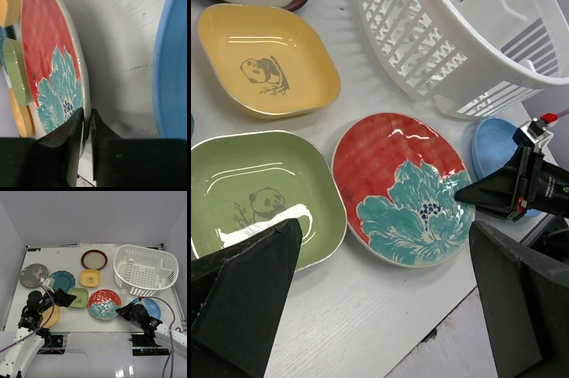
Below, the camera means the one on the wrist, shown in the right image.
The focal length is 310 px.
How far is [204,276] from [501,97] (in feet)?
1.60

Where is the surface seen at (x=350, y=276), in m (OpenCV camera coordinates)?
(-0.032, 0.098, 0.348)

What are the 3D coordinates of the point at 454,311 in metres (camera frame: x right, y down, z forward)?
(0.099, 0.162, 0.403)

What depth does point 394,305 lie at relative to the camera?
36.2cm

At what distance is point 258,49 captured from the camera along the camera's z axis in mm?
387

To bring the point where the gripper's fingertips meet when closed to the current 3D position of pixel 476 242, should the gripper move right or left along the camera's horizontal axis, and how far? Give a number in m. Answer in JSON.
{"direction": "right", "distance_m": 0.041}

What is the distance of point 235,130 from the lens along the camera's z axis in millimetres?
340

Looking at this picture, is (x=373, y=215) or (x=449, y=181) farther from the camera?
(x=449, y=181)

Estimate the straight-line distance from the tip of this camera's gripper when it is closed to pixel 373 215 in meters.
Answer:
0.23

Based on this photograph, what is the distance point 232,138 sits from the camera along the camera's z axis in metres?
0.30

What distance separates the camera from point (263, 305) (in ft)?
0.37

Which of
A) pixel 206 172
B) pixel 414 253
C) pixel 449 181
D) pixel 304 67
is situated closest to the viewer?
pixel 206 172

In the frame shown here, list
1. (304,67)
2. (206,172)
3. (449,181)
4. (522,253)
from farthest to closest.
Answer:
1. (449,181)
2. (304,67)
3. (206,172)
4. (522,253)

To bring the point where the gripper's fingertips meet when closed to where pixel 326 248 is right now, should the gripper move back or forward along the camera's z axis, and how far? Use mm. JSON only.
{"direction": "forward", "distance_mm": 179}

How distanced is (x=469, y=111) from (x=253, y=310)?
1.596 feet

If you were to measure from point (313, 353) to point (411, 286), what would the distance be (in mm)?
138

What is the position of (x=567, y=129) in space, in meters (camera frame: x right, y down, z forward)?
(0.453, -0.143, 0.720)

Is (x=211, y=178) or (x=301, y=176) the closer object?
(x=211, y=178)

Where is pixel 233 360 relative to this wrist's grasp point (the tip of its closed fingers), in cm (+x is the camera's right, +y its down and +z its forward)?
(-4.5, 3.3, -5.7)

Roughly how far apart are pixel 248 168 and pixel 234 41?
163 millimetres

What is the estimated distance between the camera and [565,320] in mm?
63

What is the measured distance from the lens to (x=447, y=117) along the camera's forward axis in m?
0.54

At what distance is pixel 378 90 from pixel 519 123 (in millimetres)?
369

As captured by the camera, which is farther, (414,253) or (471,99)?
(471,99)

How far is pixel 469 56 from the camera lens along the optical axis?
0.38 meters

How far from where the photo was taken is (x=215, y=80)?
1.141 ft

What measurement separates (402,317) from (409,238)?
0.10 metres
